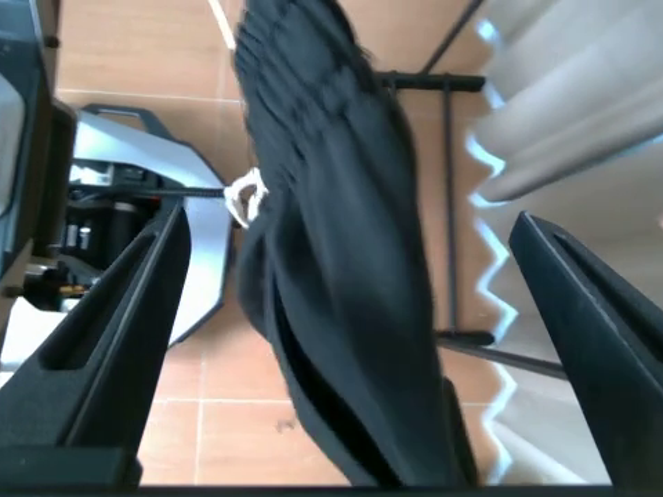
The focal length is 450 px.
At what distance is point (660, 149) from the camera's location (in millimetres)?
689

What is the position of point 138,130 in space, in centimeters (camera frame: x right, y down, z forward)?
(-43.7, -26.8, 99.2)

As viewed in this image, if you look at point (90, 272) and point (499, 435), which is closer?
point (90, 272)

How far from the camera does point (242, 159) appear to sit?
1226mm

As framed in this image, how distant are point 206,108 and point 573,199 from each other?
94.1cm

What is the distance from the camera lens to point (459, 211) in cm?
129.6

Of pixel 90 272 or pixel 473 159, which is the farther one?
pixel 473 159

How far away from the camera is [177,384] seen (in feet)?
3.819

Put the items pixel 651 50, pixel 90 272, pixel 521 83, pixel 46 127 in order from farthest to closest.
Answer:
pixel 521 83 → pixel 90 272 → pixel 651 50 → pixel 46 127

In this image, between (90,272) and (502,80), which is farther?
(502,80)

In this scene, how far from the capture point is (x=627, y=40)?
2.571 feet

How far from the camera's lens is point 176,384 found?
1164mm

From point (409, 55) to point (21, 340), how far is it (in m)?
1.232

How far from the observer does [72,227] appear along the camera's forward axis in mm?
965

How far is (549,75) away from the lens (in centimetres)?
97.1

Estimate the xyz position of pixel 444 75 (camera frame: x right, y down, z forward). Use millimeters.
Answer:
(329, -506, 1299)

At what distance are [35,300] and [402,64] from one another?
3.740 feet

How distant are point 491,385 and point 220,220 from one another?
34.24 inches

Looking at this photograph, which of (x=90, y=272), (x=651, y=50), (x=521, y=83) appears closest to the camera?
(x=651, y=50)

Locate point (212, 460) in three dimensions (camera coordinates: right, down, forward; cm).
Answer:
(-31.5, 56.0, 115.9)

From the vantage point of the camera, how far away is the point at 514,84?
1.211m

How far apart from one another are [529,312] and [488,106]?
61.7 cm

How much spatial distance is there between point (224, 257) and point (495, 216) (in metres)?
0.734
